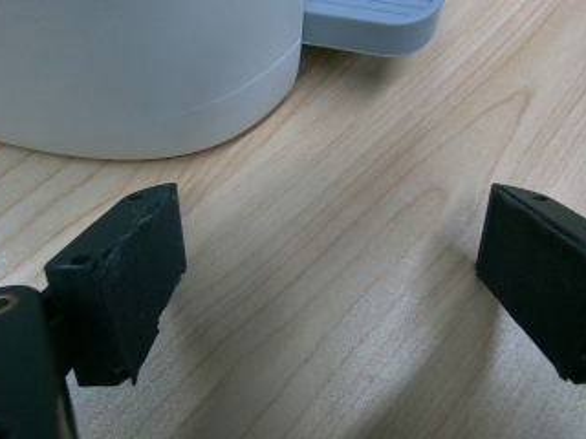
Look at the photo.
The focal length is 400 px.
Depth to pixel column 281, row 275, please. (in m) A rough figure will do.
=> Approx. 0.10 m.
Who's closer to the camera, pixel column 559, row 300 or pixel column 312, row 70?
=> Pixel column 559, row 300.
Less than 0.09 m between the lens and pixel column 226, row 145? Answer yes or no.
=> No.
